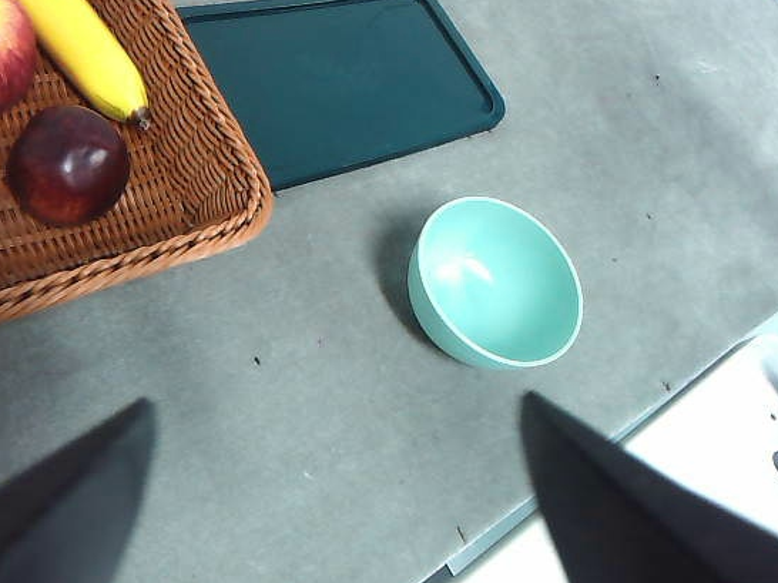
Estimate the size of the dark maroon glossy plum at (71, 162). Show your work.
Real span ≈ 6.3 cm
Opposite edges: (36, 216), (102, 116)
Apparent span = √((102 − 36)² + (216 − 116)²) = 120 px
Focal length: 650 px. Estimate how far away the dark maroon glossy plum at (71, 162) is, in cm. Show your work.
Distance = focal length × real span ÷ apparent span = 650 × 6.3 ÷ 120 = 34.1 cm
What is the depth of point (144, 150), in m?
0.418
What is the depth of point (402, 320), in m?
0.443
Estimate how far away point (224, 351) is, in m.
0.387
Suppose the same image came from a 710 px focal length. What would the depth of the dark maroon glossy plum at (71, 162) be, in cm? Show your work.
Distance = focal length × real span ÷ apparent span = 710 × 6.3 ÷ 120 = 37.3 cm
